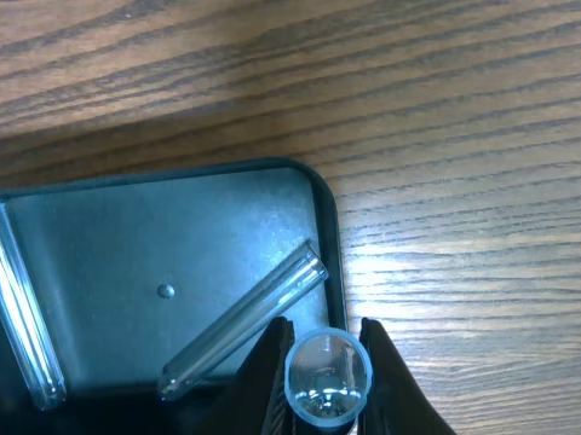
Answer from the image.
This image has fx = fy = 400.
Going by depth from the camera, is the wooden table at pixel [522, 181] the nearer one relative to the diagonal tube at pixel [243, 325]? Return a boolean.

True

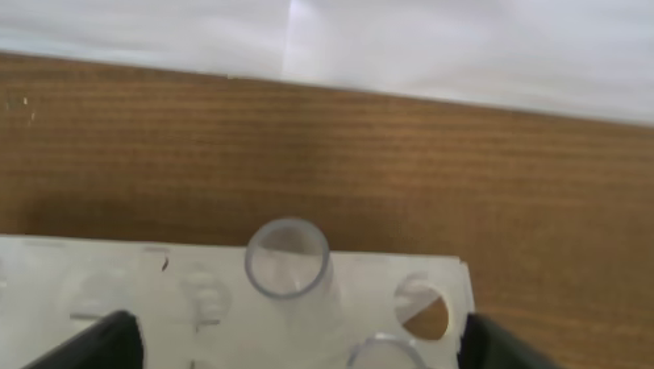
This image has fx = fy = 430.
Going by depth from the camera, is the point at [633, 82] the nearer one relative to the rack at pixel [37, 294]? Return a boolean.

False

